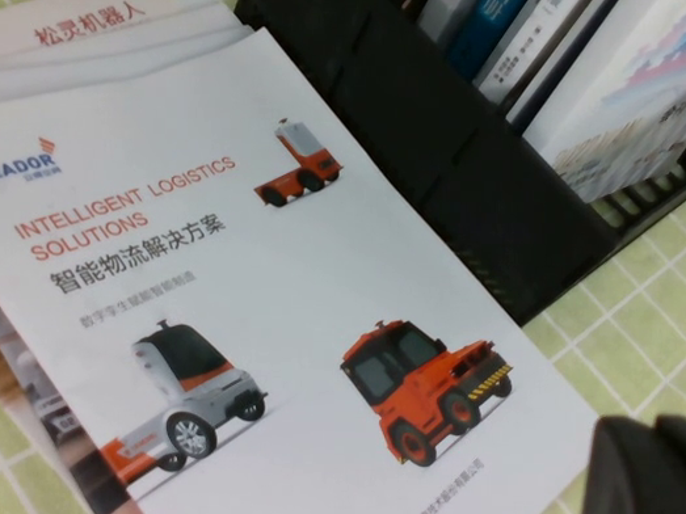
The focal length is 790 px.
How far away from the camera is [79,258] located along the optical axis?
0.34 meters

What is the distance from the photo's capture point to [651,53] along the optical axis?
355mm

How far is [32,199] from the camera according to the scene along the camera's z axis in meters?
0.34

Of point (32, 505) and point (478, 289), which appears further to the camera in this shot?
point (478, 289)

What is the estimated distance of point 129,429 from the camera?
1.004ft

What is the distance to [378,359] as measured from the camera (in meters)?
0.37

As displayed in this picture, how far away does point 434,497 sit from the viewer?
13.62 inches

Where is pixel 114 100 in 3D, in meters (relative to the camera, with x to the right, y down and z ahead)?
(-0.112, -0.077, 0.387)

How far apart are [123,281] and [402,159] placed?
0.16 m

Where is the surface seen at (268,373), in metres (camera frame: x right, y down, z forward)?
(-0.032, 0.051, 0.344)

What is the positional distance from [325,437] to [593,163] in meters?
0.22

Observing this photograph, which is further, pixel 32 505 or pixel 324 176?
pixel 324 176

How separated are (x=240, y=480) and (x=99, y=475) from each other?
54 millimetres

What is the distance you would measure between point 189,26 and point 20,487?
261 millimetres

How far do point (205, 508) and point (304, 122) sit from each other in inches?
8.44

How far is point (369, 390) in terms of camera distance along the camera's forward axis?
0.36m

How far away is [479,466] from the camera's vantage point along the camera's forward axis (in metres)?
0.36

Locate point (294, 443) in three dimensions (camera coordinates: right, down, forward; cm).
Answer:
(-2.0, 7.8, 33.2)

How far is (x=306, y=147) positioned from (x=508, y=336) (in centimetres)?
14.5

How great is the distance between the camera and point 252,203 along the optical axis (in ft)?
1.27
